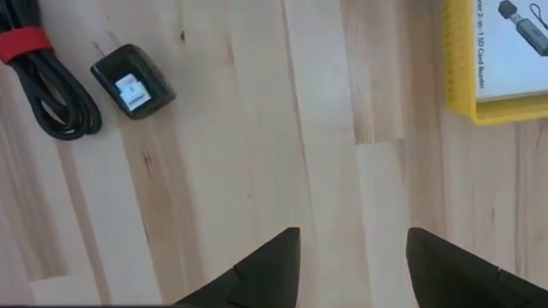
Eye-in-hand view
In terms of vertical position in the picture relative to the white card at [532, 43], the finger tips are further down.
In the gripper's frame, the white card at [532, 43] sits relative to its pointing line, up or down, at 7 centimeters up.
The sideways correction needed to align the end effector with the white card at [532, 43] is 15 centimeters right.
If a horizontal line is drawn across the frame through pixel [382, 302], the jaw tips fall above it.
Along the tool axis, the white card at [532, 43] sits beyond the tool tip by 18 centimeters.
